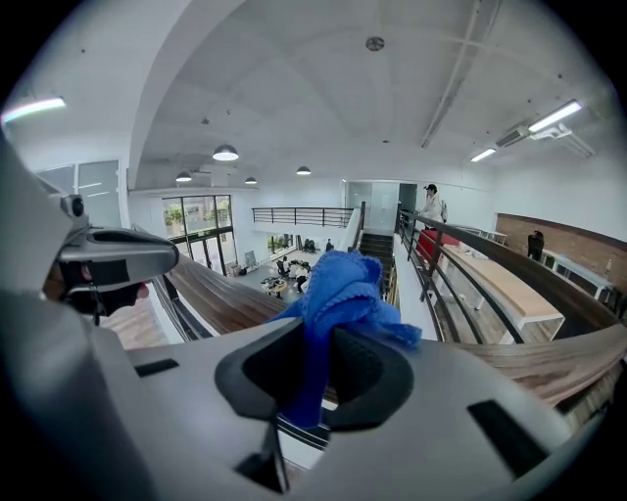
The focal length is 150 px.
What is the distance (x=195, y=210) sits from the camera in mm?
5712

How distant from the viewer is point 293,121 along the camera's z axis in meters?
3.47

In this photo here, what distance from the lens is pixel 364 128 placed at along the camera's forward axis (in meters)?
3.82

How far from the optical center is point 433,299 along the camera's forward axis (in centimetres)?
145.2

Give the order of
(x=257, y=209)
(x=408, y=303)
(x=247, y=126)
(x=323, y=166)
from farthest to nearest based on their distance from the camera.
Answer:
(x=257, y=209) → (x=323, y=166) → (x=247, y=126) → (x=408, y=303)

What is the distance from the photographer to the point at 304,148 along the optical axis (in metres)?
5.45

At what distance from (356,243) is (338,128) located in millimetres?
3883

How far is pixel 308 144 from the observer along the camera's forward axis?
4.99 metres

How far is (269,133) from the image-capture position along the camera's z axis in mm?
3956

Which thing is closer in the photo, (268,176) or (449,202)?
(449,202)

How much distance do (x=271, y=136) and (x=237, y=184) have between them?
372.3 centimetres

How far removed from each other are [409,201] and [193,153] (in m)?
9.40

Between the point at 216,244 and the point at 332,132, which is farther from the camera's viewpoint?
the point at 216,244

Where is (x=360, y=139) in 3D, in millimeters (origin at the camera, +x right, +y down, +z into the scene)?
(1616, -3864, 4546)

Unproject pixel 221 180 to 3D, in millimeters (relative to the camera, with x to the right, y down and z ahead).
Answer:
(-3627, -2545, 4901)

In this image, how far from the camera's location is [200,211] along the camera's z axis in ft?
19.50

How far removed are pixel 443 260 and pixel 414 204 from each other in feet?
20.62
